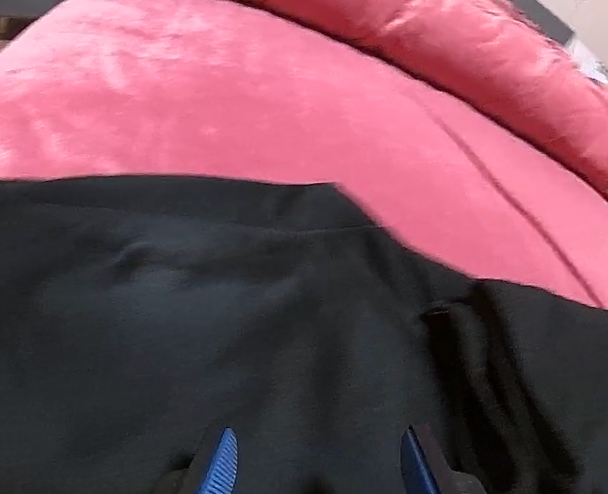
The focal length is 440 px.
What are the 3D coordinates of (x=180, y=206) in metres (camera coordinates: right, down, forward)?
(-0.060, -0.021, 0.209)

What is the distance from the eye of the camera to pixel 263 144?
12.55 inches

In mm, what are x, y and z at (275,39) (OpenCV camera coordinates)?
(-38, -268, 524)

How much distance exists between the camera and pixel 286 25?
0.61 meters

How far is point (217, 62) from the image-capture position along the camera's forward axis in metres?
0.41

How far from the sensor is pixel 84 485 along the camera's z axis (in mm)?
112

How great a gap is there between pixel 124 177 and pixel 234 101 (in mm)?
174

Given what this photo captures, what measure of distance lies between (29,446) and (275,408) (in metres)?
0.09

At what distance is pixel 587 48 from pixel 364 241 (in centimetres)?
260.2

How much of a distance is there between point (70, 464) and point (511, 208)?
0.46 meters

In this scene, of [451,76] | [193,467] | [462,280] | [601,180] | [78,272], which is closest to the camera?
[193,467]

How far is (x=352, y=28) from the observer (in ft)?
2.09

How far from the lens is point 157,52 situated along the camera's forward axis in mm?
387

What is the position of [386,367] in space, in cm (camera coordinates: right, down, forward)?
(3.7, 5.3, 18.9)

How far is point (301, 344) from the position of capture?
0.596 ft

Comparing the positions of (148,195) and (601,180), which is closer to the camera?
(148,195)

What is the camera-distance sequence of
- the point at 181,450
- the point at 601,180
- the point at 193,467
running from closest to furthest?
the point at 193,467 → the point at 181,450 → the point at 601,180

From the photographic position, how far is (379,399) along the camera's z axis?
0.573 ft

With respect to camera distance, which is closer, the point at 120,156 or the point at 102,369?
the point at 102,369

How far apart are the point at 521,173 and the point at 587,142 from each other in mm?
351

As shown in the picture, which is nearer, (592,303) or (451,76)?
(592,303)

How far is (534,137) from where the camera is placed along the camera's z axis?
75.8cm

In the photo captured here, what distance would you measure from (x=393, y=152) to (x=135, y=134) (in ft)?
0.76
